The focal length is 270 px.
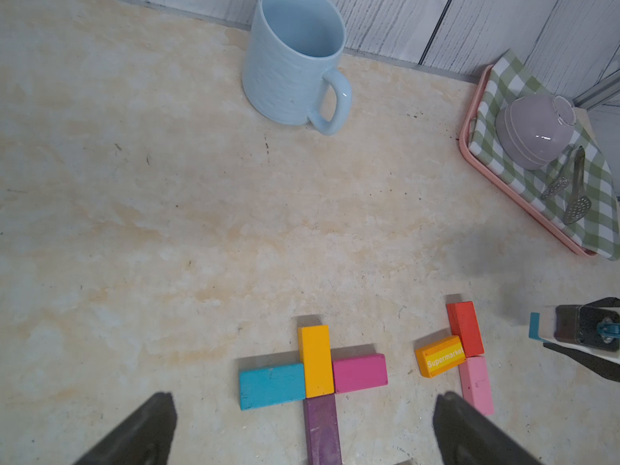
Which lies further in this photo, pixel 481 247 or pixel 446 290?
pixel 481 247

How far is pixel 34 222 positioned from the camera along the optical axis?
216 mm

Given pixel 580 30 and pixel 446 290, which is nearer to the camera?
pixel 446 290

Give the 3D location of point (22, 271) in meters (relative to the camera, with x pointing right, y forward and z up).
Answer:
(-0.233, 0.204, -0.029)

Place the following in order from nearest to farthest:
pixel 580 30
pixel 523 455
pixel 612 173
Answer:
1. pixel 523 455
2. pixel 580 30
3. pixel 612 173

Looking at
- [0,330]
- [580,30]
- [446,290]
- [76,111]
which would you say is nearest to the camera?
[0,330]

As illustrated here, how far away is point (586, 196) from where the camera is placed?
1.486 feet

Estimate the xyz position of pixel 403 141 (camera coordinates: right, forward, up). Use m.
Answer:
(0.133, 0.399, 0.120)

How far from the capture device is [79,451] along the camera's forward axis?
0.615ft

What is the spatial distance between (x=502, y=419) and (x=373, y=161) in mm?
339

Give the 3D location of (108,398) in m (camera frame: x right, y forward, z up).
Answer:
(-0.162, 0.202, -0.124)

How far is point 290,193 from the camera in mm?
311

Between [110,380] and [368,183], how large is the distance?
0.33m

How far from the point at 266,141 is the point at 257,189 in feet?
0.20

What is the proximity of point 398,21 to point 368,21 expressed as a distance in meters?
0.04

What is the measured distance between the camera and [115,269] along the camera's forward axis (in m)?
0.23

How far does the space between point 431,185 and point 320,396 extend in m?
0.30

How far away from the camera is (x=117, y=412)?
0.661ft

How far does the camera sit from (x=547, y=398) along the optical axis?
0.37 metres

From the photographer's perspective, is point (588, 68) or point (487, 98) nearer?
point (487, 98)

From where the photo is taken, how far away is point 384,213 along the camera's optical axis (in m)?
0.35

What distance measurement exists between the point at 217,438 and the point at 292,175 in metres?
0.26

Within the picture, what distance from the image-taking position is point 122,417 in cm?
20.2
